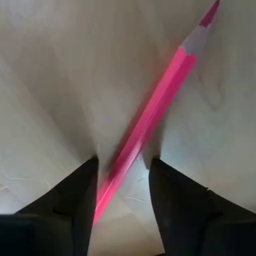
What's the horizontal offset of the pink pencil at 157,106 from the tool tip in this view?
Right by 0.011 meters.

